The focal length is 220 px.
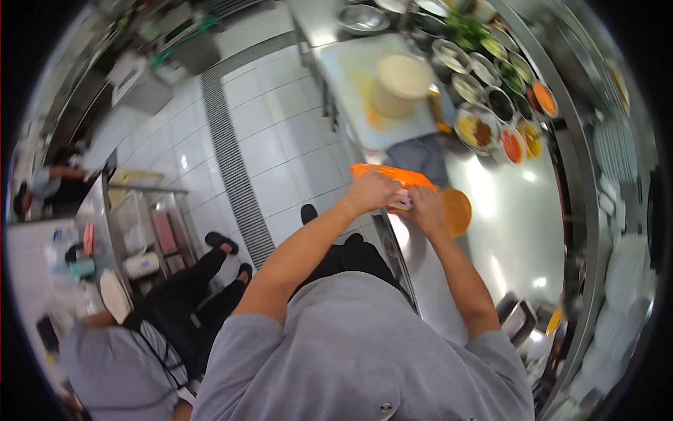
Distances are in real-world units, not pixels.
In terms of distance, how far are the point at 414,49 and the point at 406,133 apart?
0.33 m

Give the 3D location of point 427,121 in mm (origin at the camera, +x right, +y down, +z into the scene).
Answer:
(273, -294, 553)

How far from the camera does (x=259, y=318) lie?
0.843 feet

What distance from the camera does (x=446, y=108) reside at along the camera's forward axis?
536 mm

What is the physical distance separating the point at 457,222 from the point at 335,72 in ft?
1.92

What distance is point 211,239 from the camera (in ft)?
4.58

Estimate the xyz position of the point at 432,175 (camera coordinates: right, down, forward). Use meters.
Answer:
(0.271, -0.125, 0.549)

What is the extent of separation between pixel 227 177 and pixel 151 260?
0.83m

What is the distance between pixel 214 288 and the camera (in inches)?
57.83

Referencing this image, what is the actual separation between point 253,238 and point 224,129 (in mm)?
890

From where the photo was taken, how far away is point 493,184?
1.50 metres

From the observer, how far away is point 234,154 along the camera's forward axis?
1438 mm

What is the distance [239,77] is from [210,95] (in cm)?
30.9

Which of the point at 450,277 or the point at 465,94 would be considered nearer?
the point at 450,277

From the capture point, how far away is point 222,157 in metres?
1.43

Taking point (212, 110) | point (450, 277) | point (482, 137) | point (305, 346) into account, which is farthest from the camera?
point (212, 110)

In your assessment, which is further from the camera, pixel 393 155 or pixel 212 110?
pixel 212 110

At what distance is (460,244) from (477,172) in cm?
129.1

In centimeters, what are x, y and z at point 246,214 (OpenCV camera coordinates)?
(-64.4, -3.9, 146.9)

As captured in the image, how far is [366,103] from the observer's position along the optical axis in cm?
54.0

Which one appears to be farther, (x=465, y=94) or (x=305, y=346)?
(x=465, y=94)

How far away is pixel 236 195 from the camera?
1.46m

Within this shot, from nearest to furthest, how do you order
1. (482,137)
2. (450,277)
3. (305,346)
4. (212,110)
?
1. (305,346)
2. (450,277)
3. (482,137)
4. (212,110)
